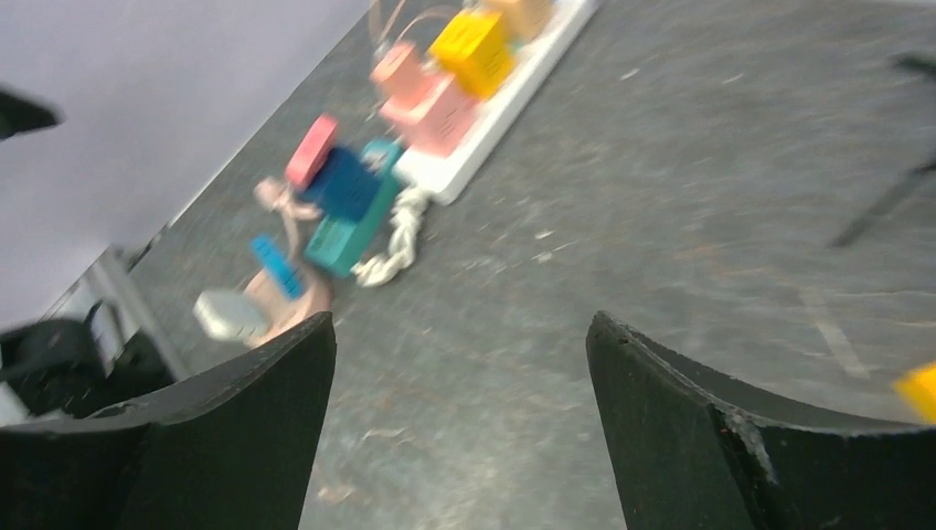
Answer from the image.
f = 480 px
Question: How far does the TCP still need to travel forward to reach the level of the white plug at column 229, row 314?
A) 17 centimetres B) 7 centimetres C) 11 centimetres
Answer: A) 17 centimetres

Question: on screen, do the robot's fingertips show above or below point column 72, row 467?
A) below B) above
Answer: B) above

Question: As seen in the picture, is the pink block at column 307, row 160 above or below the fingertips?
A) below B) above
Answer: B) above

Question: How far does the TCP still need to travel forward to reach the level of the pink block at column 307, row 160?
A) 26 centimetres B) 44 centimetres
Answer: A) 26 centimetres

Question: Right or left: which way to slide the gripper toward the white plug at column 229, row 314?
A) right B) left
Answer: B) left

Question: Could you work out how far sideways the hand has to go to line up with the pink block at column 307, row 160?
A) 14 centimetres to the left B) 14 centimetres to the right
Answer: A) 14 centimetres to the left

